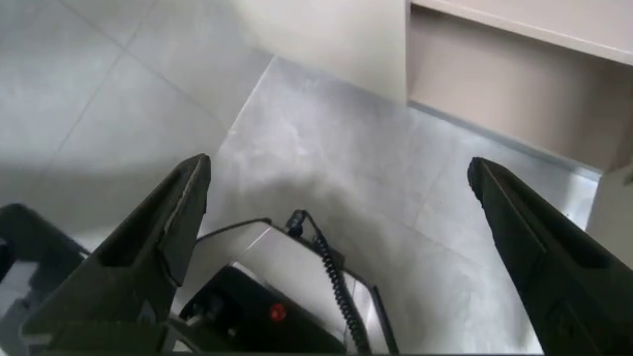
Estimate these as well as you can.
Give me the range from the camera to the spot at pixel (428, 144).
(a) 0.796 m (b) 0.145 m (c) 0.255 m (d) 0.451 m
a
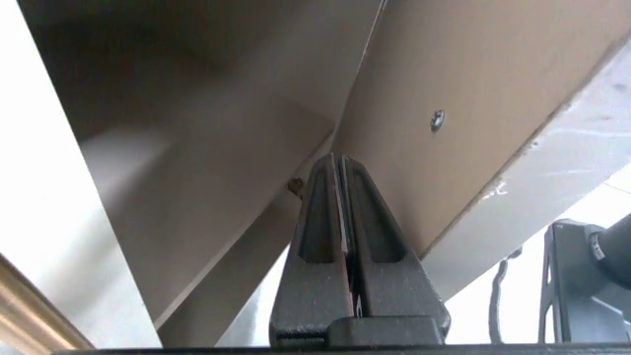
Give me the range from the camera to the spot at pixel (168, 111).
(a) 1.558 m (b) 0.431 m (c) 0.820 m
b
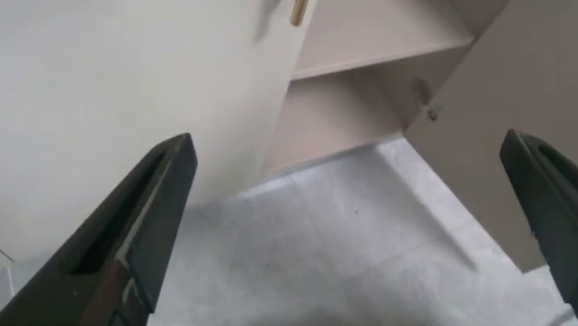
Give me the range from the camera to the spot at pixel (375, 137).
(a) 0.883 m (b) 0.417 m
a
